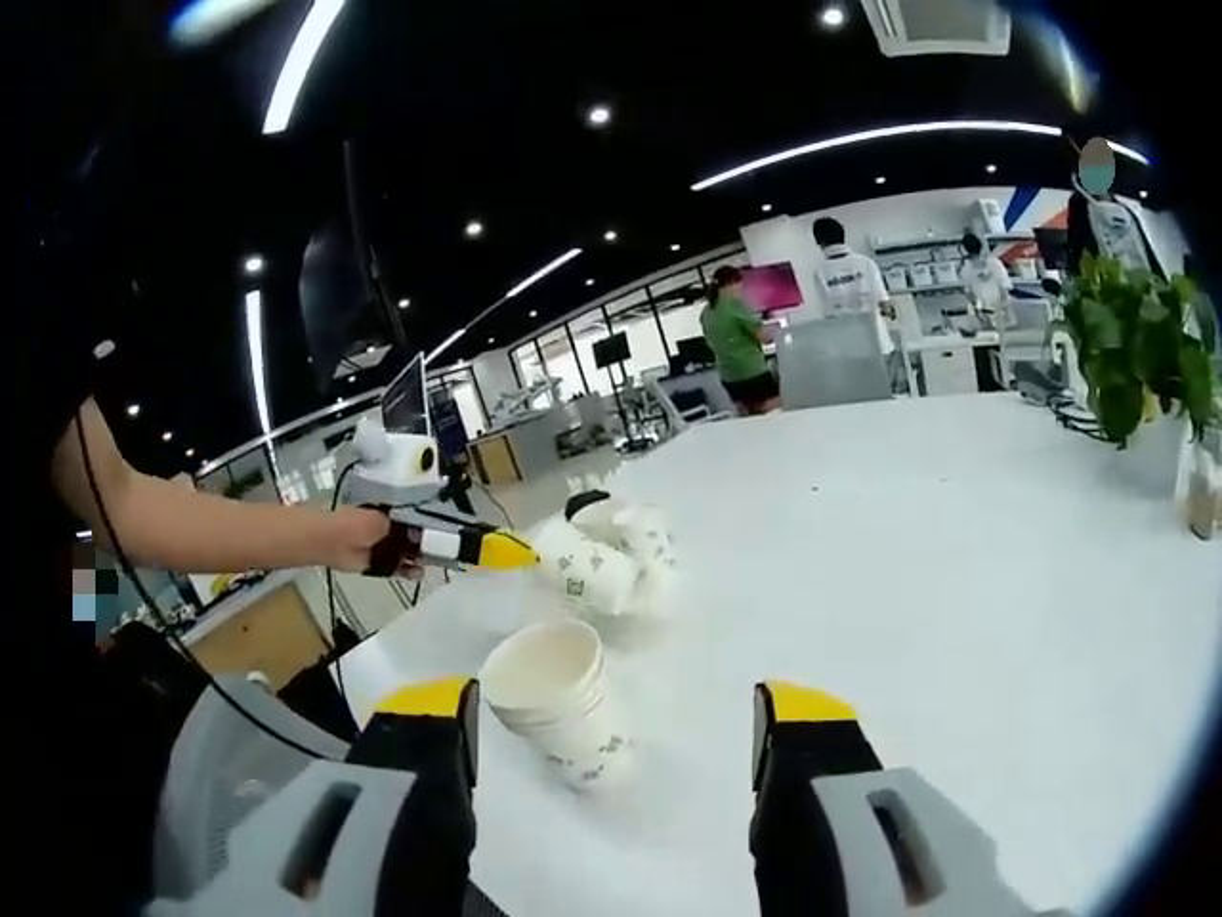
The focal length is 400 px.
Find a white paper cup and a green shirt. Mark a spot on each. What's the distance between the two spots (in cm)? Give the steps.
White paper cup: at (596, 577), depth ≈ 33.2 cm
Green shirt: at (728, 323), depth ≈ 229.1 cm
Difference in the image plane ≈ 133.6 cm
Depth difference = 229.1 - 33.2 = 195.9 cm
Distance = √(difference in the image plane² + depth difference²) = √(133.6² + 195.9²) = 237.1 cm
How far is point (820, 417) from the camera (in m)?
0.94
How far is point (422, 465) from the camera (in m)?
0.34
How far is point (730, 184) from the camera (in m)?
3.29
